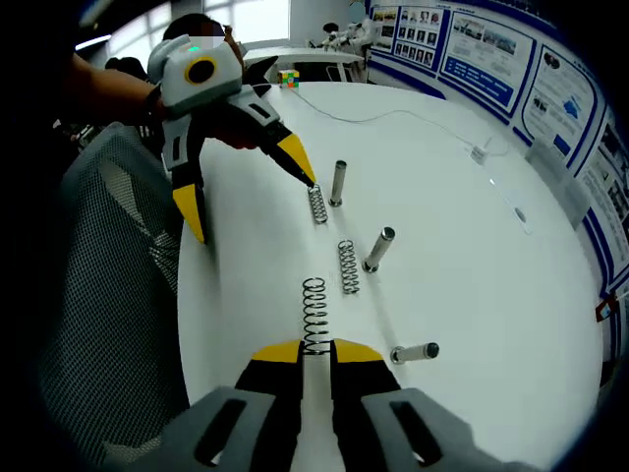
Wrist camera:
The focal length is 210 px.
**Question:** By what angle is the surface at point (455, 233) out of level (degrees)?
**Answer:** 0 degrees

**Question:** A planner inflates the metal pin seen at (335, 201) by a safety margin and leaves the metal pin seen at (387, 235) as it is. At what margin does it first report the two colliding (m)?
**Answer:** 0.077 meters

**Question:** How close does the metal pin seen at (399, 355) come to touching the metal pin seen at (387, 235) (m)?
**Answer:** 0.076 meters

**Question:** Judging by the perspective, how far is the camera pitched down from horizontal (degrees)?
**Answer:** 56 degrees

